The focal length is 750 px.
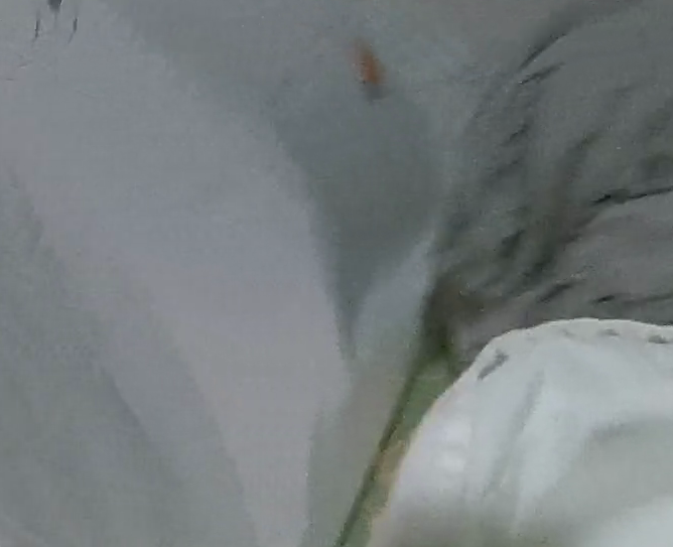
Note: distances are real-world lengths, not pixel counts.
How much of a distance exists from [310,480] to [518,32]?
393 millimetres

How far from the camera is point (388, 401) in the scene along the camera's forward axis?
1.691 ft

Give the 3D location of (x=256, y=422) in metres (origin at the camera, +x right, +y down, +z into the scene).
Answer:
(-0.053, 0.097, 0.482)

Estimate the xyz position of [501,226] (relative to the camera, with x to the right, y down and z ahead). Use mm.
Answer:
(85, -26, 386)

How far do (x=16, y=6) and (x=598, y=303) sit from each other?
1.333 ft

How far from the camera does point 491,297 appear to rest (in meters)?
0.416

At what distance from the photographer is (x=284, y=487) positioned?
0.484m

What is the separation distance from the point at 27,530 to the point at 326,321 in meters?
0.239

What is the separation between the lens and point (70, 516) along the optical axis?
0.421 meters

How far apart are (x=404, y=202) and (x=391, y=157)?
0.119ft

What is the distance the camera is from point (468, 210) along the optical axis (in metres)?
0.399

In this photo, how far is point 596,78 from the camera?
370 millimetres

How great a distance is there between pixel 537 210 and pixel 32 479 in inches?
12.89

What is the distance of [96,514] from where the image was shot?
0.428 m

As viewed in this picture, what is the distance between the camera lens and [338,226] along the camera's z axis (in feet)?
1.737

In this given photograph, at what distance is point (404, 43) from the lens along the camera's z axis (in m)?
0.589

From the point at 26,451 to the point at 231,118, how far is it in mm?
256

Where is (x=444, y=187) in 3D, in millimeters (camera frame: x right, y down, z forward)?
(83, -68, 582)
